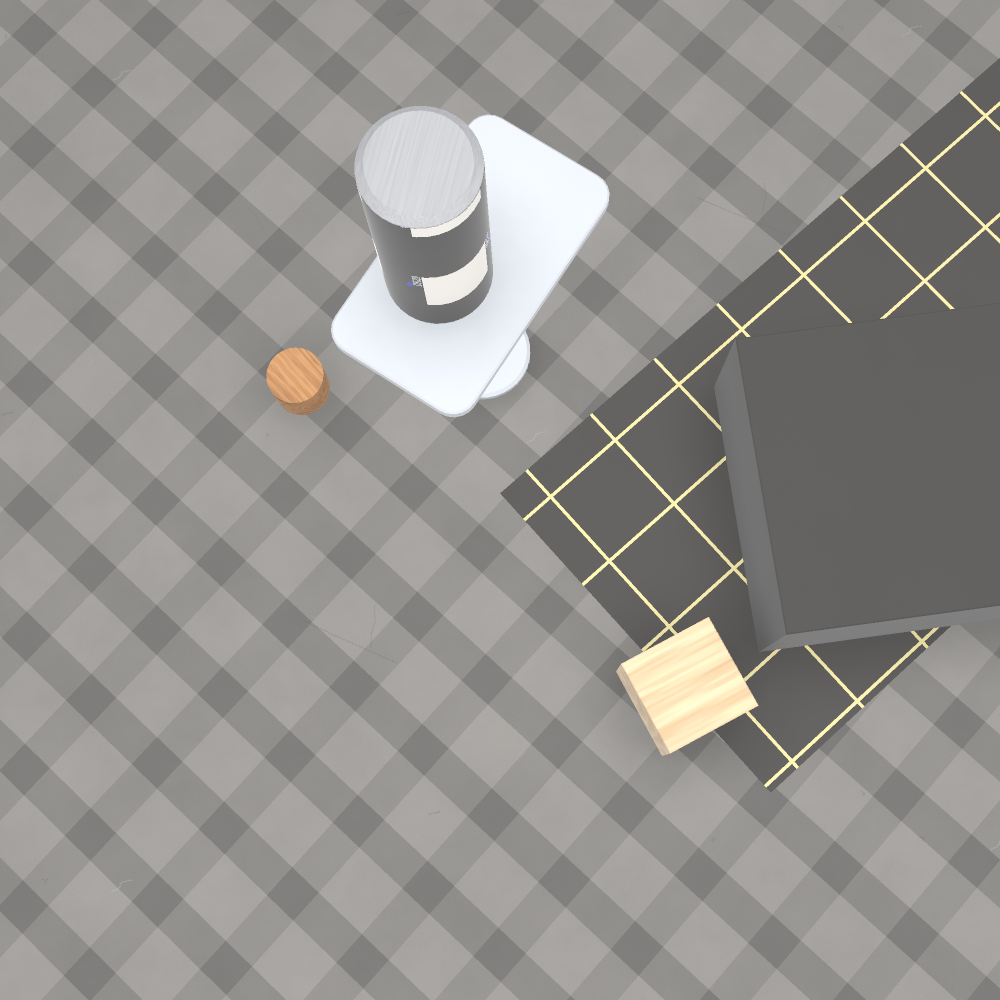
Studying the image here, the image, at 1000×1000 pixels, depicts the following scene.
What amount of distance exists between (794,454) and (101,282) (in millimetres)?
431

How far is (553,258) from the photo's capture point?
0.735 metres

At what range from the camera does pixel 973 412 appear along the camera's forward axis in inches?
30.66

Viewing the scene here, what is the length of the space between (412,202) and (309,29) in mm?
389

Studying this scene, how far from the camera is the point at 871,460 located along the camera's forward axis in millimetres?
775

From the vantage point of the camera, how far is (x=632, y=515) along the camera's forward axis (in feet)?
2.860

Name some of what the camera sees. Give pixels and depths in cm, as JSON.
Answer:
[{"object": "cylinder", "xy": [298, 381], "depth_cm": 86.3}, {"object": "cube", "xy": [686, 686], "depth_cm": 79.8}]

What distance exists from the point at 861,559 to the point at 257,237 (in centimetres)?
41.1

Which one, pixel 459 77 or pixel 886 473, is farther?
pixel 459 77

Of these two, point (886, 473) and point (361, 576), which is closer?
point (886, 473)

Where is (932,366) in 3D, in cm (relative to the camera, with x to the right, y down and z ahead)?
(22.7, -7.0, 78.4)

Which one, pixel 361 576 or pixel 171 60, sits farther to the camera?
pixel 171 60

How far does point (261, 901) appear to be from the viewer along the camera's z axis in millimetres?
835

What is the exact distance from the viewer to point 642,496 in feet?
2.866

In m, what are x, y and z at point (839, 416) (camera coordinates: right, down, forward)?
(0.178, -0.044, 0.780)

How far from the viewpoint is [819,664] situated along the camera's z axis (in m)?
0.852

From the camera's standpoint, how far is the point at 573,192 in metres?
0.741
